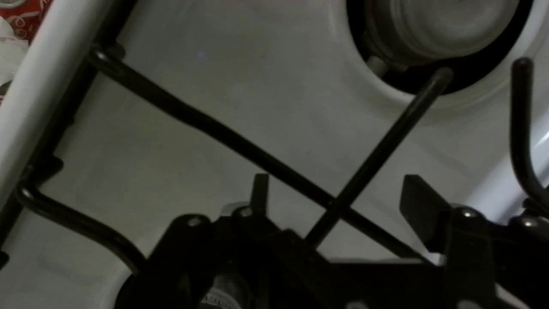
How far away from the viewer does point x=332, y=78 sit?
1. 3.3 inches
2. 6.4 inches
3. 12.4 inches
2
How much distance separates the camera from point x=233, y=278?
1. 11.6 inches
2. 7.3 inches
2
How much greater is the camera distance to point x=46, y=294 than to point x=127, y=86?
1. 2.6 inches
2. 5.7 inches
1
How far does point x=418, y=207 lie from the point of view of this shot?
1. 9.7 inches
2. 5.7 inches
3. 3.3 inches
2
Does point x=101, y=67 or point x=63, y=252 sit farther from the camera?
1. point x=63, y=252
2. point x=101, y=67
1
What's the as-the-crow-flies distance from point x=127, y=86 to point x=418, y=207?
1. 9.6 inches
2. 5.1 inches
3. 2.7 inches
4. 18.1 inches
2
